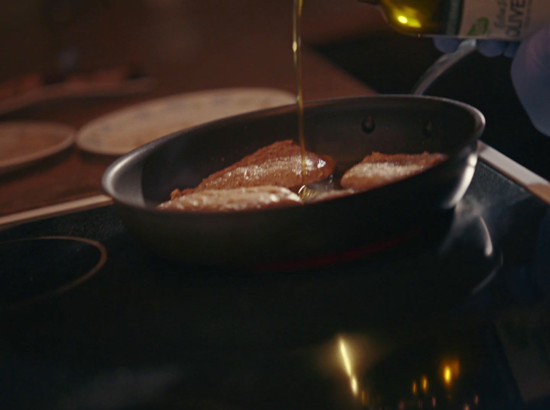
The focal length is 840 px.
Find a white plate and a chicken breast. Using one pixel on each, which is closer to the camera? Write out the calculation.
White plate: pixel (172, 116), depth: about 95.2 cm
Chicken breast: pixel (267, 170), depth: about 65.2 cm
Comparison: 65.2 < 95.2
Answer: chicken breast
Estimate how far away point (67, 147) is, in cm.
85.6
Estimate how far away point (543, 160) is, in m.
0.782
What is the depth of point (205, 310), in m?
0.509
